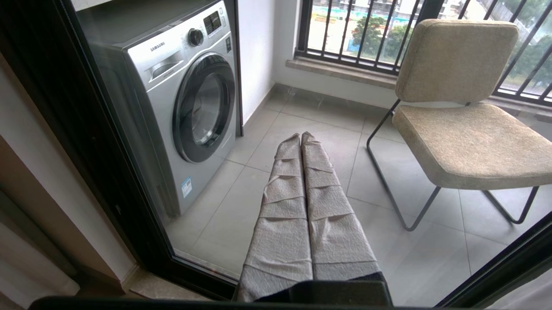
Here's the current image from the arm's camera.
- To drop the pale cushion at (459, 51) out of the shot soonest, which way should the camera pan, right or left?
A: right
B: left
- B
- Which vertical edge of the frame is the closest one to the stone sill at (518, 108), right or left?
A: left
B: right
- B
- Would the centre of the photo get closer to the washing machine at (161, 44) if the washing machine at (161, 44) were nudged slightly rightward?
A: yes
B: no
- A
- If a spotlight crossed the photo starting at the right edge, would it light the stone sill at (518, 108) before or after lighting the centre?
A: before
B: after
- A
